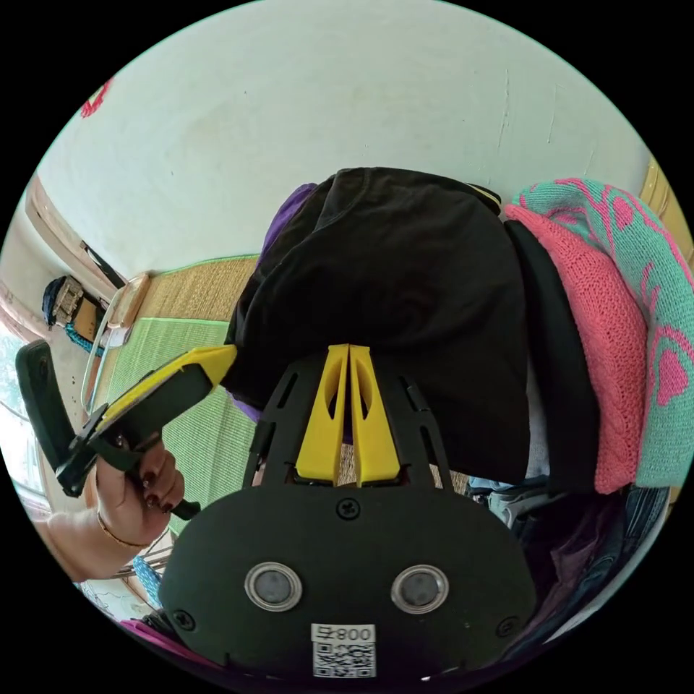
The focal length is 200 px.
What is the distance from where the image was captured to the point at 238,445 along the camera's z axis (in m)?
0.541

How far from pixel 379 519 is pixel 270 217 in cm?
80.1

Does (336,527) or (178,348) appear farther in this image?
(178,348)

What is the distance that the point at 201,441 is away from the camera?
0.561m

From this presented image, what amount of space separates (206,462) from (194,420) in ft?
0.532

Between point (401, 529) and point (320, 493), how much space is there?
2.4cm

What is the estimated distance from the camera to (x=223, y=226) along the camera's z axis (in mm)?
636

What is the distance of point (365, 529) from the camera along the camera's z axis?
0.039m

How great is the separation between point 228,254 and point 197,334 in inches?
15.86

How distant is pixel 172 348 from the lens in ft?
2.432

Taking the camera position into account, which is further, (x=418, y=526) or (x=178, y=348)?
(x=178, y=348)

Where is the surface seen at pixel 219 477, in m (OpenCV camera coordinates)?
(-0.430, 0.412, 0.504)

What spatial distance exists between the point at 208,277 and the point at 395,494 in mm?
1187

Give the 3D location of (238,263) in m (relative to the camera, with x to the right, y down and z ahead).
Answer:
(-0.543, -0.425, 0.843)

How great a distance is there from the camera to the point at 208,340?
714 millimetres

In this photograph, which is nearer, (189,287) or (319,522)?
(319,522)

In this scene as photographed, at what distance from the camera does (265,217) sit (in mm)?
589

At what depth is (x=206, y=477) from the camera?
50.8 centimetres

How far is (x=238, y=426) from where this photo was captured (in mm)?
565

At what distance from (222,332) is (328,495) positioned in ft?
2.779

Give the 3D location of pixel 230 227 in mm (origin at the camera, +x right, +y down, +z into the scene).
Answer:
(-480, -495, 638)
